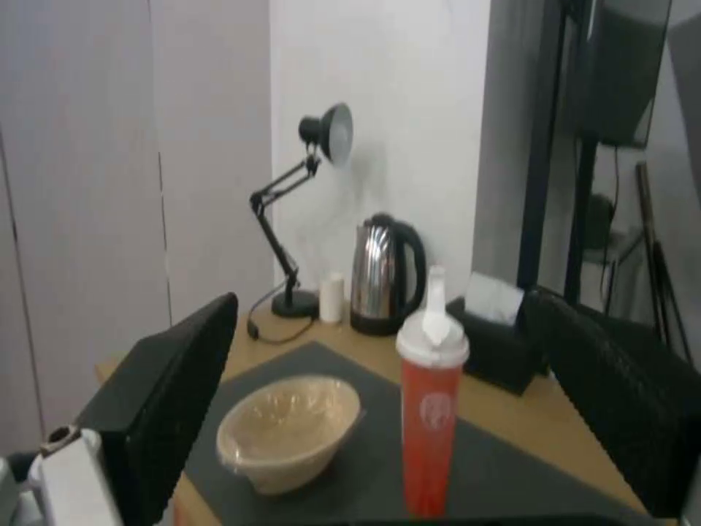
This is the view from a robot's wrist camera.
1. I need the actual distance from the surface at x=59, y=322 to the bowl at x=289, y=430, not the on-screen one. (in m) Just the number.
1.060
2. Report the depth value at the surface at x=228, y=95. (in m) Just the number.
1.331
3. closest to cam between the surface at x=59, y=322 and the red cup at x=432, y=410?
red cup at x=432, y=410
